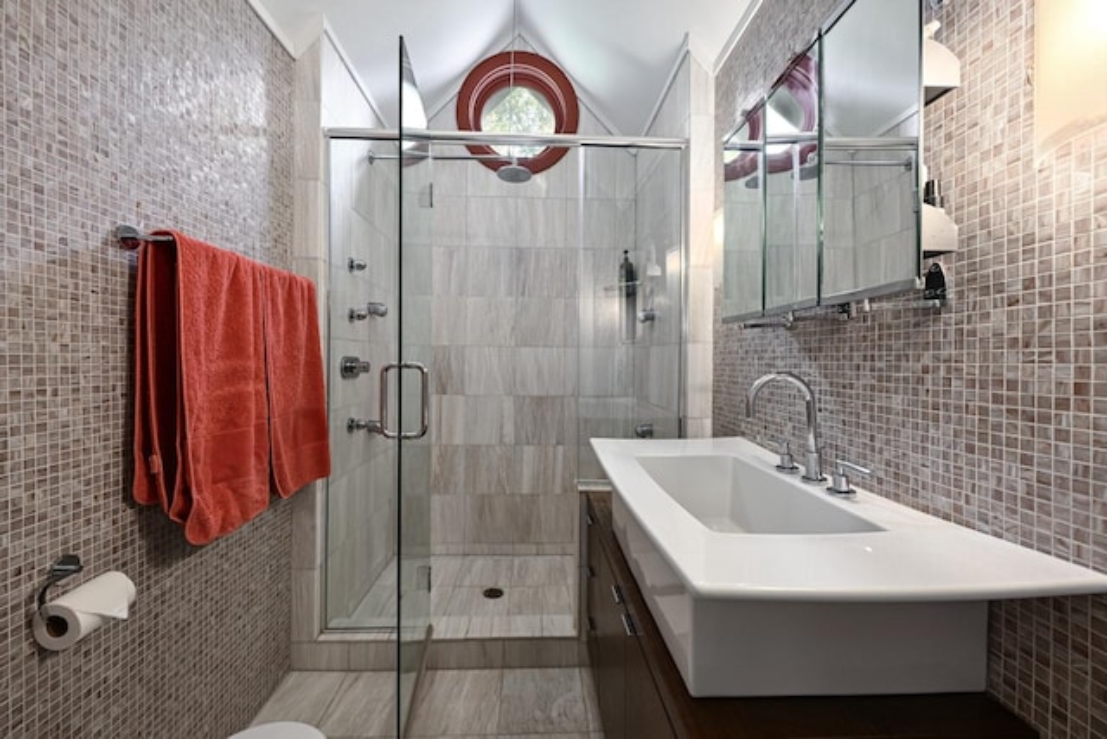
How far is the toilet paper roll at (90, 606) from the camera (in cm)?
99.5
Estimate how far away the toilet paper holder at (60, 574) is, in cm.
102.1
